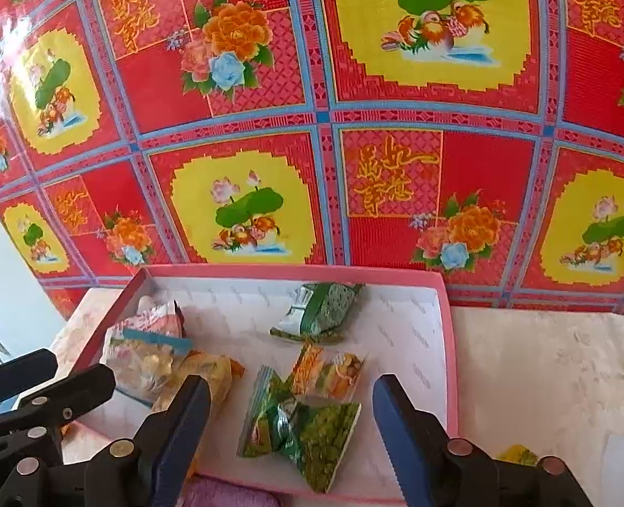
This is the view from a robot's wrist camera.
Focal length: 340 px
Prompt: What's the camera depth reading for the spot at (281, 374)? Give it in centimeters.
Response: about 23.4 centimeters

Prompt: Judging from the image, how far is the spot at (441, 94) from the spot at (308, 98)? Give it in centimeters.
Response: about 8.1 centimeters

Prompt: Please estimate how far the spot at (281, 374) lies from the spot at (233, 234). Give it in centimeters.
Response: about 11.9 centimeters

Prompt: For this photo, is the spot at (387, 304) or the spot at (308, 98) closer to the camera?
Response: the spot at (308, 98)

